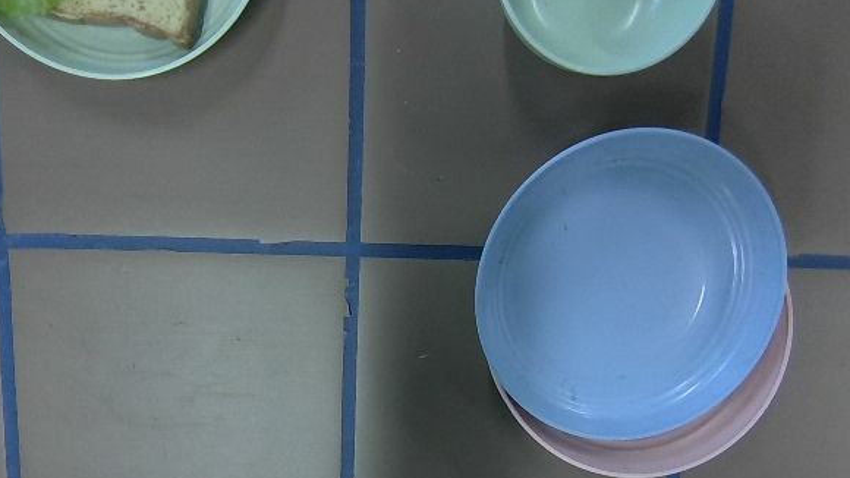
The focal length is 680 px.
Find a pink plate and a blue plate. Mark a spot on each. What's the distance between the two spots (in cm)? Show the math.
Pink plate: at (666, 453), depth ~ 48.0 cm
Blue plate: at (633, 280), depth ~ 47.5 cm
Offset in the image plane ~ 12.5 cm
Depth offset = 48.0 - 47.5 = 0.5 cm
Straight-line distance = sqrt(offset in the image plane**2 + depth offset**2) = sqrt(12.5**2 + 0.5**2) = 12.5 cm
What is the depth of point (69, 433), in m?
0.497
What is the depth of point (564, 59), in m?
0.433
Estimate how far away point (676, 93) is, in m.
0.462
